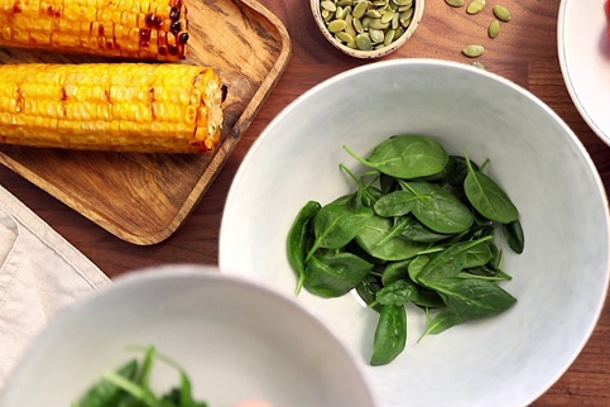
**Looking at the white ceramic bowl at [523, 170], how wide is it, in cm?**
~23.7 cm

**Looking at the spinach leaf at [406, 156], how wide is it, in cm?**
~2.8 cm

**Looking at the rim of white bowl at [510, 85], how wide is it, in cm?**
~22.8 cm

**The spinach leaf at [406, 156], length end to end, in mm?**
~65 mm

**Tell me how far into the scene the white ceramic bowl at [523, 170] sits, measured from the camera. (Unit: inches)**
~30.2 in

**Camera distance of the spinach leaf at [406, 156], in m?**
~0.765 m

